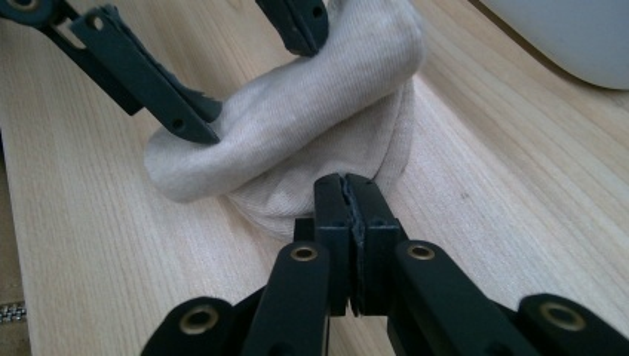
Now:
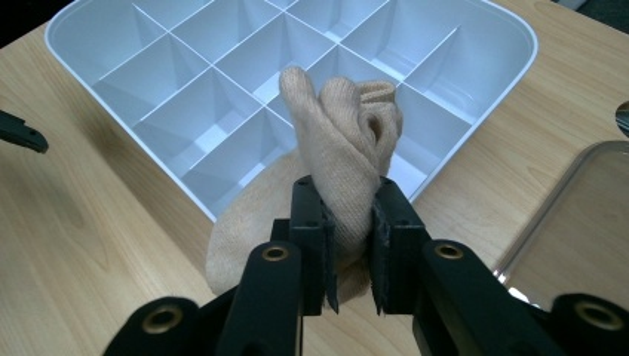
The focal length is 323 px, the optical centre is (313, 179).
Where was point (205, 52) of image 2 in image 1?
out of view
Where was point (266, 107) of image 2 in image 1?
out of view
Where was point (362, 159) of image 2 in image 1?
moved
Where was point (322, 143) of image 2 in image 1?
moved
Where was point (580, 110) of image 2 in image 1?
out of view
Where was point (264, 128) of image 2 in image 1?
out of view
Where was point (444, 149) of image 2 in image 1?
out of view
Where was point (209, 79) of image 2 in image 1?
out of view
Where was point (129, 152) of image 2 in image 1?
out of view
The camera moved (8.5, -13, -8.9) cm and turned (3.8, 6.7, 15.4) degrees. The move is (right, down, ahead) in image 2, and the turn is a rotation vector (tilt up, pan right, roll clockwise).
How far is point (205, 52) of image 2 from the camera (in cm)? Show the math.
In image 1: out of view, so can't triangulate
Depth ≈ 30.9 cm
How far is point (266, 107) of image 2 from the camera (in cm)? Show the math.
In image 1: out of view, so can't triangulate
Depth ≈ 23.0 cm
